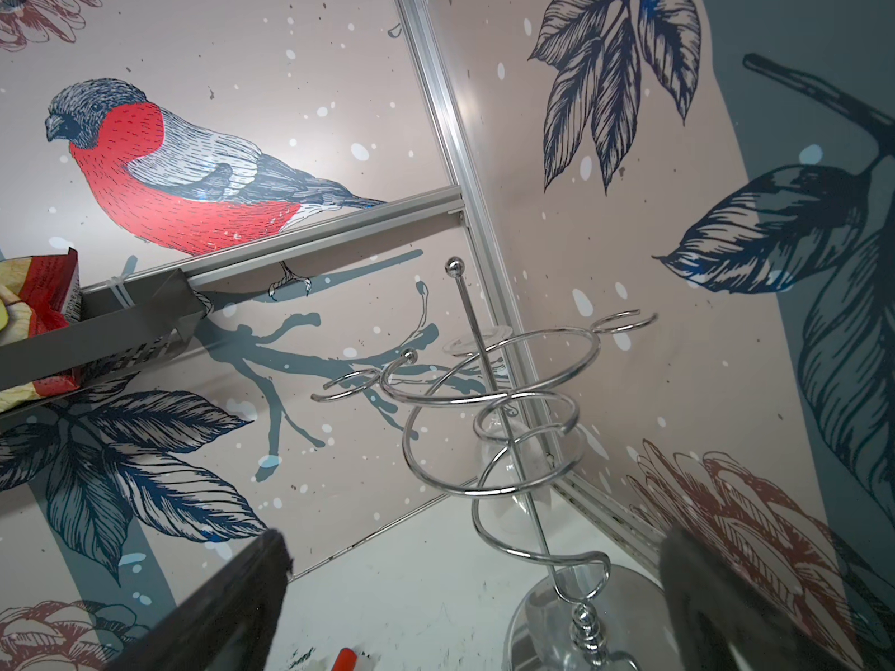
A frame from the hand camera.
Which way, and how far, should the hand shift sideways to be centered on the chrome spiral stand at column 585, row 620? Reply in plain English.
The left-right offset of the chrome spiral stand with respect to the end effector is 8.5 cm right.
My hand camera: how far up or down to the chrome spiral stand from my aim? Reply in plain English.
The end-effector-frame vertical offset from the gripper line to the chrome spiral stand comes out to 22.5 cm down.
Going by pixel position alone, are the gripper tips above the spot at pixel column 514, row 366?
No.
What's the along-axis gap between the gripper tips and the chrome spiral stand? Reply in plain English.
Only counting the approach direction, the chrome spiral stand is forward of the fingertip plane by 10.4 cm.
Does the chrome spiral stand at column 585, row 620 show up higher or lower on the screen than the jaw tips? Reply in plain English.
In the picture, the chrome spiral stand at column 585, row 620 appears lower than the jaw tips.
